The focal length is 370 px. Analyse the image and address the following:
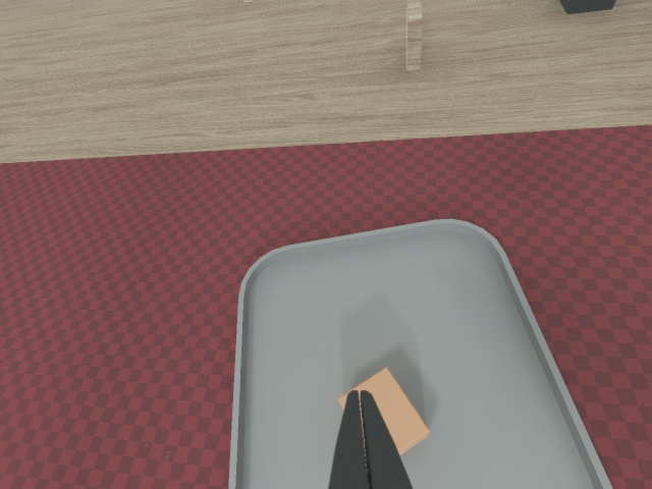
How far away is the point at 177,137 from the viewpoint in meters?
1.717

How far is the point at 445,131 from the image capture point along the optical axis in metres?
1.436

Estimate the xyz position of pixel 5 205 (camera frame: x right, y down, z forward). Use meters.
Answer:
(-0.396, -0.048, 0.452)

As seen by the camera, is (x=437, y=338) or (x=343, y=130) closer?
(x=437, y=338)

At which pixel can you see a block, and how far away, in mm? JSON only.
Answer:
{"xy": [393, 410], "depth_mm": 221}

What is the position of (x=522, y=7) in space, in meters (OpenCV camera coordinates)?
(0.993, -1.200, 1.853)

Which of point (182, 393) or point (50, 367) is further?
point (50, 367)

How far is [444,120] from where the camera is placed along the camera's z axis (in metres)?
1.473

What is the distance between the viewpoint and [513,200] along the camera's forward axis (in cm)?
33.1

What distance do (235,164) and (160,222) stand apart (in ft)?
0.345

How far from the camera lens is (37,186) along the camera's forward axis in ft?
1.518

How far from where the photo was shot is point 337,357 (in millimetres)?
274

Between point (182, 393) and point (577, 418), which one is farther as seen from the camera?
point (182, 393)

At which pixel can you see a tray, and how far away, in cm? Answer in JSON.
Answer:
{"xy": [432, 343], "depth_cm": 26.8}

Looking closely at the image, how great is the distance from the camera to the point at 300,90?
5.799ft

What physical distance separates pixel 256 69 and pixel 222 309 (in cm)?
192.2

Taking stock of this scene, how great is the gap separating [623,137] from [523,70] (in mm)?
1486

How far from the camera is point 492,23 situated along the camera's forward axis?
71.40 inches

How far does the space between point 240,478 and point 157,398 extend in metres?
0.093
